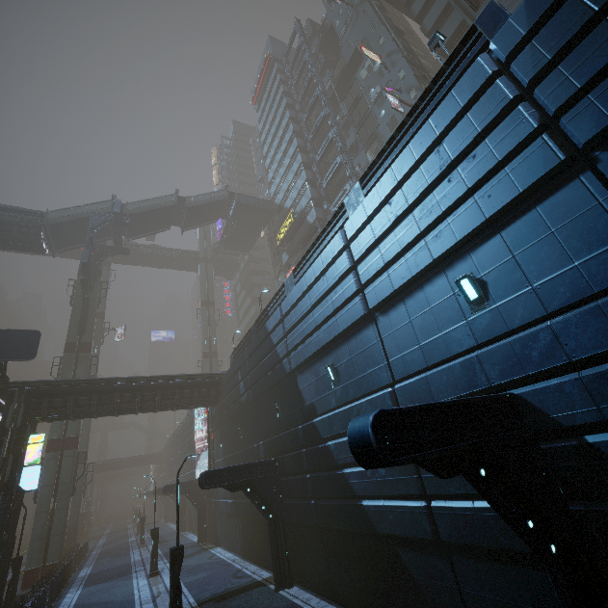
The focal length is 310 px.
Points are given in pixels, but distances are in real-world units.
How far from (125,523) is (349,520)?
253ft

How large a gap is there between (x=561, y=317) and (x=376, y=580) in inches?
356

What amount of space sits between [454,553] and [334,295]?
7.87m

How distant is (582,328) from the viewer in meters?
5.07

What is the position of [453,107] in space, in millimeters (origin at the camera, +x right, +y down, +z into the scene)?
(3636, -4788, 7515)

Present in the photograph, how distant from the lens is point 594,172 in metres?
5.39

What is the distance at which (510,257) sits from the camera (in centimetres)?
634

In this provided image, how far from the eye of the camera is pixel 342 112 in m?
34.5

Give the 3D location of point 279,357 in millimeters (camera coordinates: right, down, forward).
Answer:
(-1222, 2729, 15583)

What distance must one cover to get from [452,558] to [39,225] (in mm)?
39497

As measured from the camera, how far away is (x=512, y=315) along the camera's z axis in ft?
20.4

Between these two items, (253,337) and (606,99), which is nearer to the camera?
(606,99)

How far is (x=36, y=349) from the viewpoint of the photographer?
1924 centimetres

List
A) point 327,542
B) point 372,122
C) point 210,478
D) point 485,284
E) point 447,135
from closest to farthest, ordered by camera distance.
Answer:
point 485,284, point 447,135, point 327,542, point 210,478, point 372,122

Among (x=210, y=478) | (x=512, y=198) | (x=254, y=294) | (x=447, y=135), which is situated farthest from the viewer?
(x=254, y=294)

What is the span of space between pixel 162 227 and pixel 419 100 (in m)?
38.6

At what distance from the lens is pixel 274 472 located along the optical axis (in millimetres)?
14707

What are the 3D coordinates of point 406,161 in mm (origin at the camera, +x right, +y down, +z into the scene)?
(2906, -4061, 8784)

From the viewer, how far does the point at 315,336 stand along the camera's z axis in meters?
12.6

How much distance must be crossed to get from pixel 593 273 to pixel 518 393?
244 centimetres

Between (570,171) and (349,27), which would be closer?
(570,171)

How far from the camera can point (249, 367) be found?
64.5 feet

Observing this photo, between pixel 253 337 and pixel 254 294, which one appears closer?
pixel 253 337
